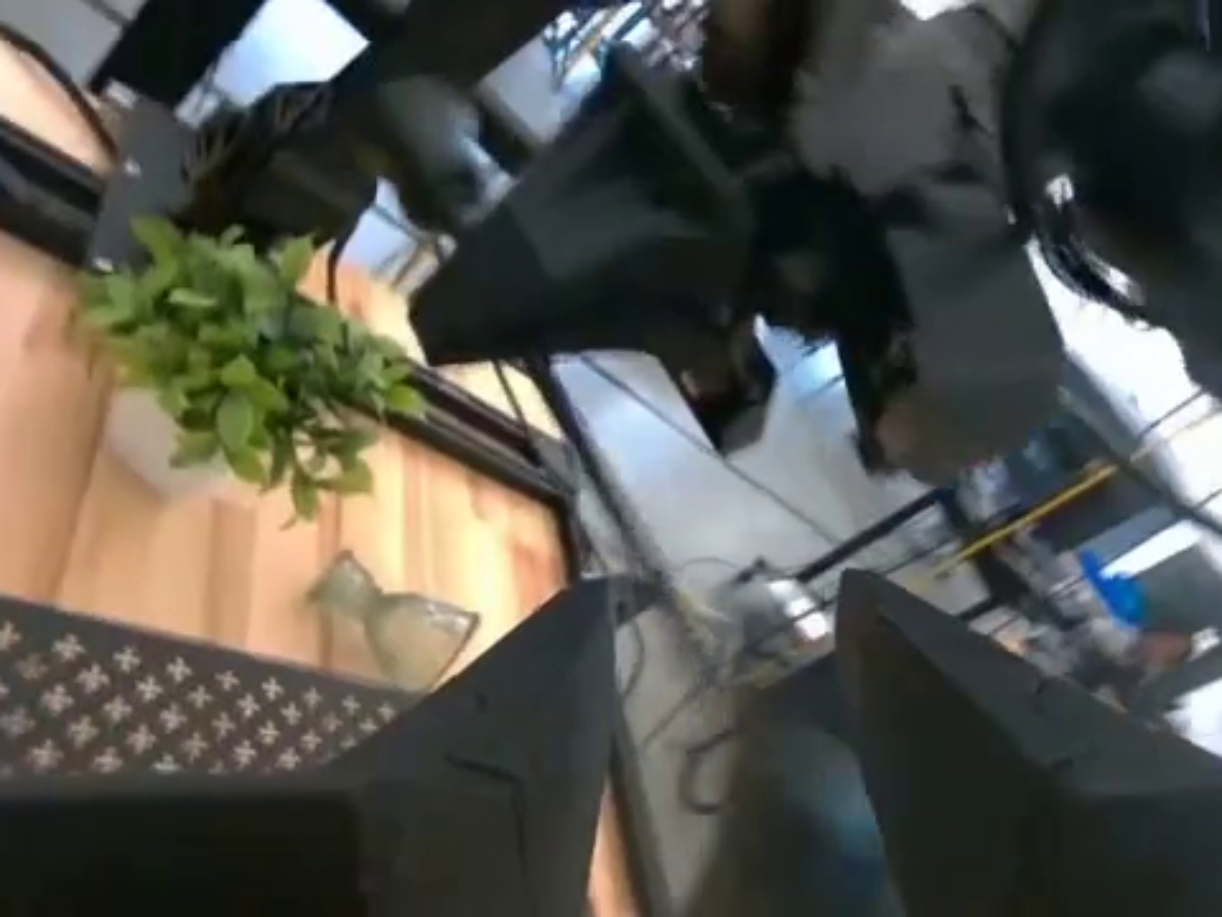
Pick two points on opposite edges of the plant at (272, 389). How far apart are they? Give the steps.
Actual span ≈ 16.0 cm
Edge pixels: (135, 225), (358, 491)
Apparent span = √((358 - 135)² + (491 - 225)²) = 347 px
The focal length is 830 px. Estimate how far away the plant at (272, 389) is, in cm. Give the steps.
Distance = focal length · actual span / apparent span = 830 · 16.0 / 347 = 38.3 cm
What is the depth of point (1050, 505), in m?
2.572
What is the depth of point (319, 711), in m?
0.293
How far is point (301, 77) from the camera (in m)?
0.447
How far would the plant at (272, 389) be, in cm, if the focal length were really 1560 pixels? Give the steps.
Distance = focal length · actual span / apparent span = 1560 · 16.0 / 347 = 71.9 cm
